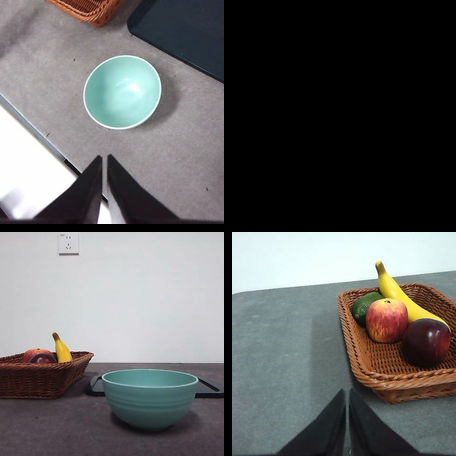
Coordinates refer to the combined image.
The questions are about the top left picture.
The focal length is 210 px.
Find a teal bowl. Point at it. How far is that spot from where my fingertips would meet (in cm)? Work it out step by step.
Where the fingertips would meet: at (105, 161), depth: about 12.3 cm
Teal bowl: at (122, 91), depth: about 37.0 cm
Ahead = object depth - fingertip depth = 37.0 - 12.3 = 24.7 cm
Right of the fingertips: about 3.3 cm
Down from the fingertips: about -6.4 cm
Total distance = sqrt(ahead^2 + right^2 + down^2) = sqrt(24.7^2 + 3.3^2 + (-6.4)^2) = 25.7 cm
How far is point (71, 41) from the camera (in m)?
0.444
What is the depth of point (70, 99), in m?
0.403
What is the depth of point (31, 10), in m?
0.506
